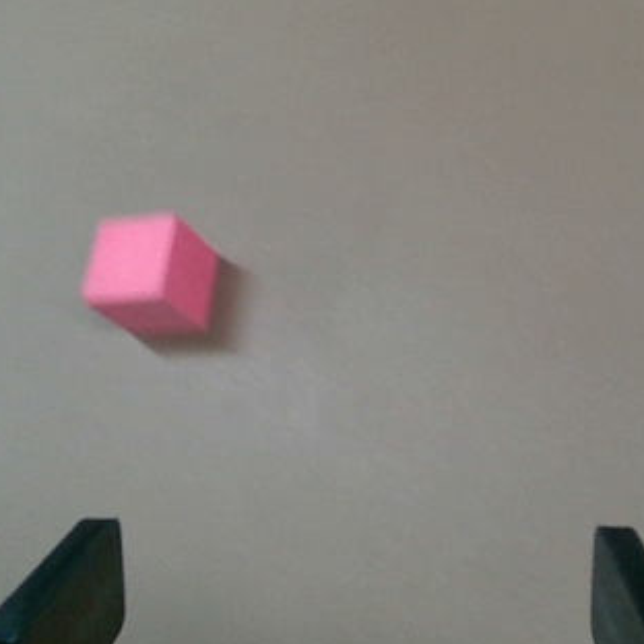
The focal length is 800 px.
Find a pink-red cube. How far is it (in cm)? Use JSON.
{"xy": [151, 269], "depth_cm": 50.9}
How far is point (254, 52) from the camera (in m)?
0.656
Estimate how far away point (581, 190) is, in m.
0.516
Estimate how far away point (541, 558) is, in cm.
42.8
